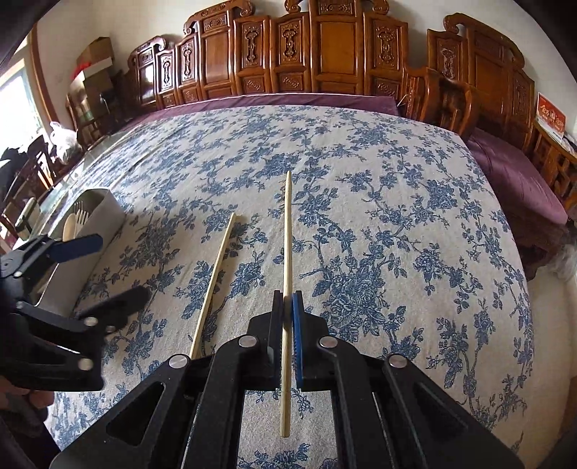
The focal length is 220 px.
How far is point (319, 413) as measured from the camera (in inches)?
4.74

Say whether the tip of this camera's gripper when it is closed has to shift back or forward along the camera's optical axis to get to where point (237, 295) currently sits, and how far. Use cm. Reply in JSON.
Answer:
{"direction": "forward", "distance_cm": 5.6}

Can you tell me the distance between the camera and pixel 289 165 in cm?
29.9

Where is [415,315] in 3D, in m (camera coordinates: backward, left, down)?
(-0.156, -0.107, 0.060)

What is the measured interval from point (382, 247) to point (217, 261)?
15.9 cm

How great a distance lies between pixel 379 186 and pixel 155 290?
283 mm

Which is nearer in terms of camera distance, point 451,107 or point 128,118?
point 451,107

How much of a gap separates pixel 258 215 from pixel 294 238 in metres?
0.052

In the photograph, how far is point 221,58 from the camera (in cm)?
92.5

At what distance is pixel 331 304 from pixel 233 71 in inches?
53.10

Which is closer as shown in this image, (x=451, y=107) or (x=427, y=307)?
(x=427, y=307)

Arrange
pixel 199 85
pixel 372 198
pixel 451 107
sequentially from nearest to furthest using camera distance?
pixel 372 198
pixel 451 107
pixel 199 85

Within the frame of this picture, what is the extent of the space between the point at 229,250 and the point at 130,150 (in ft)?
1.770

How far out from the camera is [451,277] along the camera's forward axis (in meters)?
0.170

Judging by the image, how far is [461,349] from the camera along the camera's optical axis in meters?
0.128

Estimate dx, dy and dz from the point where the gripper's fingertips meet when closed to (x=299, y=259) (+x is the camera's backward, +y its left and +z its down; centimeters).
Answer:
(-7.3, -1.0, -2.2)

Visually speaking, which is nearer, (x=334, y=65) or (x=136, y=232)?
(x=136, y=232)

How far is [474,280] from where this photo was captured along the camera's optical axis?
163 mm

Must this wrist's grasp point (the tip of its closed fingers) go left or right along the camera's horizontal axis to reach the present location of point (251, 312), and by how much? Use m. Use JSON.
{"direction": "left", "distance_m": 0.031}

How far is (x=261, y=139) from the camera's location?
0.363m

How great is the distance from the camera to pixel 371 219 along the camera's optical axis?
8.82 inches

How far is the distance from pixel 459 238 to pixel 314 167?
21.0 centimetres

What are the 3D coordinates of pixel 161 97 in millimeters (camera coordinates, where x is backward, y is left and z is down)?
(-1186, 930, -1085)

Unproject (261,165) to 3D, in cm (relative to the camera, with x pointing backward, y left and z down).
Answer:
(-30.7, 3.8, -11.3)

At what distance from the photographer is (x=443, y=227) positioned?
0.681ft

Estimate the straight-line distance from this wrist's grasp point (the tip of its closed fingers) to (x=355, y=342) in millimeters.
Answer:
67

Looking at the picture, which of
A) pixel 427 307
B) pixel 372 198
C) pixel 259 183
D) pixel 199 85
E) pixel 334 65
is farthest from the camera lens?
pixel 199 85
